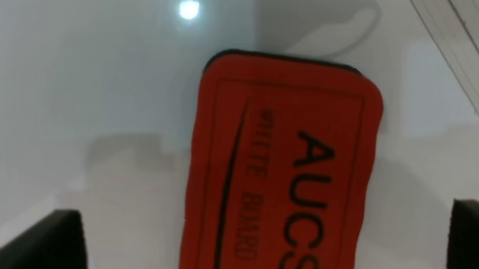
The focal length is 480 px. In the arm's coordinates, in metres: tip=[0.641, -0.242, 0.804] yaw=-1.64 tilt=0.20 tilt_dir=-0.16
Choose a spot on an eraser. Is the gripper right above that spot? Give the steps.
Eraser: at (276, 184)
Going straight down, the gripper lands at: (256, 174)
Gap right in the image ≈ 0.007 m
Gap up in the image ≈ -0.004 m
Image right, in the arm's axes = (cos(yaw), sin(yaw)) = (cos(-1.64), sin(-1.64)) = (-0.069, -0.998)
Image up, in the arm's axes = (-sin(yaw), cos(yaw)) = (0.998, -0.069)
Move = gap right × image right + gap up × image up = 0.007 × (-0.069, -0.998) + (-0.004) × (0.998, -0.069) = (-0.004, -0.007) m
Target = tip + move = (0.641, -0.242) + (-0.004, -0.007) = (0.637, -0.249) m
Distance to move = √((-0.004)² + (-0.007)²) = 0.008 m
Lined up (within 0.02 m)? 0.008 < 0.02, so yes
